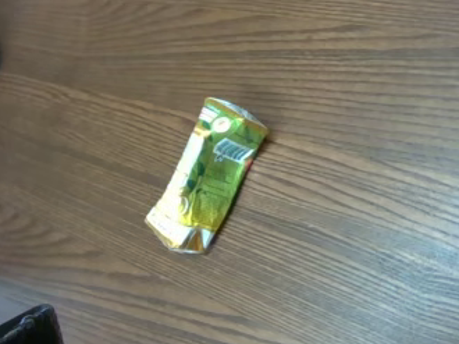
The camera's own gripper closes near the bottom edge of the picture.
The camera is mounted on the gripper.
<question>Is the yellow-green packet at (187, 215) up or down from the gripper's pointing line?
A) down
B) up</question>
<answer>A) down</answer>
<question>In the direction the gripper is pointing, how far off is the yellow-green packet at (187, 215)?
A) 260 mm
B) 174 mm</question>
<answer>A) 260 mm</answer>
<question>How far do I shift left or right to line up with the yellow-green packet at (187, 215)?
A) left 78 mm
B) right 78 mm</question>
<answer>A) left 78 mm</answer>
